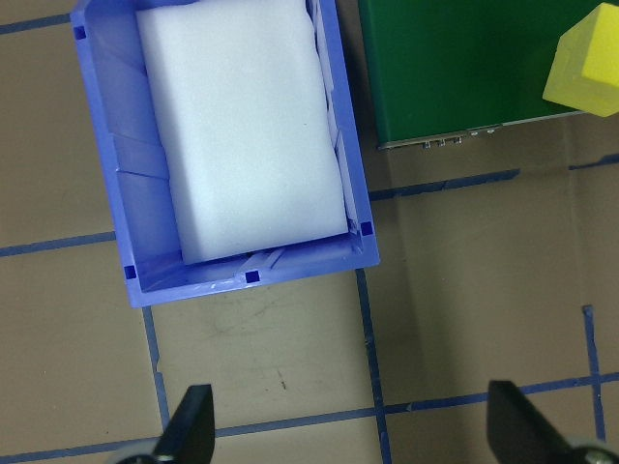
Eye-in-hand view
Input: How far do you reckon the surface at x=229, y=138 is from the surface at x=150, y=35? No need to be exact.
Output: It comes to 129 millimetres.
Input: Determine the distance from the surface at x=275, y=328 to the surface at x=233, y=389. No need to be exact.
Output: Estimated: 86 millimetres.
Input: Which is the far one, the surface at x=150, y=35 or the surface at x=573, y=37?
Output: The surface at x=150, y=35 is the farther one.
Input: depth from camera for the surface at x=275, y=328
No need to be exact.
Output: Maybe 502 millimetres.
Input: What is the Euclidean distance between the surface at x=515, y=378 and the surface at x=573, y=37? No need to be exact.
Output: It comes to 349 millimetres.
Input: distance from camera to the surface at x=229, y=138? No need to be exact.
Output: Estimated at 450 millimetres.
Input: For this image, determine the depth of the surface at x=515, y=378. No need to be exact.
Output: Depth: 497 millimetres.
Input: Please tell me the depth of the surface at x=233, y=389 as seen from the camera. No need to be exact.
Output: 509 millimetres or so.
